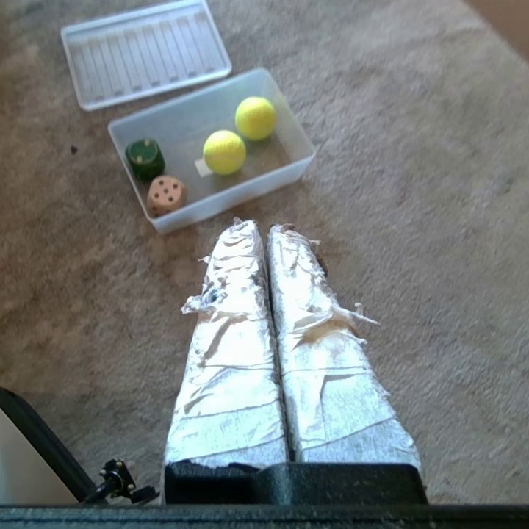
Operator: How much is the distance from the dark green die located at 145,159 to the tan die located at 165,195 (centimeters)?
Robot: Approx. 6.8 centimeters
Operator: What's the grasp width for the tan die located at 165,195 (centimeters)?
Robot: Approx. 5.8 centimeters
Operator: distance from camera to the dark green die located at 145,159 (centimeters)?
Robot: Approx. 71.0 centimeters
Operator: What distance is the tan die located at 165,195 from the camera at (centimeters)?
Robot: Approx. 69.2 centimeters
